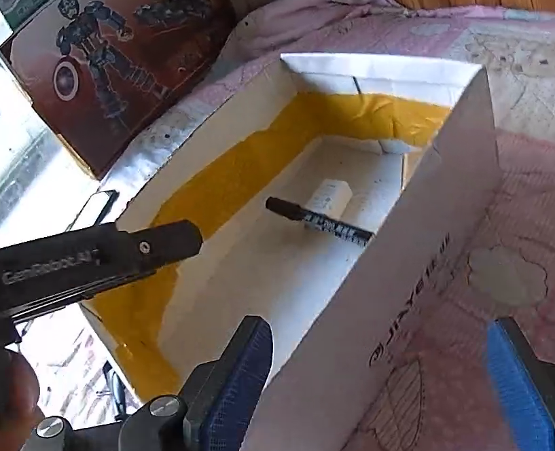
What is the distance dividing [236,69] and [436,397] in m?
0.614

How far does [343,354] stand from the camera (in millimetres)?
215

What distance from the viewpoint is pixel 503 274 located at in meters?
0.278

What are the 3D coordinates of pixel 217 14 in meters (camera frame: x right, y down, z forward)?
(-0.147, -0.438, 0.805)

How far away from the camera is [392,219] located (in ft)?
0.698

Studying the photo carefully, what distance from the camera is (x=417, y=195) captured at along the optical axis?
8.88 inches

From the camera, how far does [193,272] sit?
41.4 centimetres

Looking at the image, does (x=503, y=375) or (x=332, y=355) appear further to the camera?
(x=332, y=355)

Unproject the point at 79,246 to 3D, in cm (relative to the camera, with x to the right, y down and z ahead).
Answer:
(-6.8, 0.7, 13.1)

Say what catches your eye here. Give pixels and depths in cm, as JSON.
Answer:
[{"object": "white box", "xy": [413, 298], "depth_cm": 25.9}]

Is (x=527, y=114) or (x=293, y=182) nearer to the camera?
(x=527, y=114)

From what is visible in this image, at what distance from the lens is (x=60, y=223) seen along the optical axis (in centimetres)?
73.7

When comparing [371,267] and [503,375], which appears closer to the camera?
[503,375]

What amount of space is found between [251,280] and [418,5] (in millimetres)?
526

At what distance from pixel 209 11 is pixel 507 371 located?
87.5cm

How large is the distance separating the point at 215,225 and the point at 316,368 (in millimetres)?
242

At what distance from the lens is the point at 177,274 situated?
0.401m

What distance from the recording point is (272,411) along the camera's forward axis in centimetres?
18.9
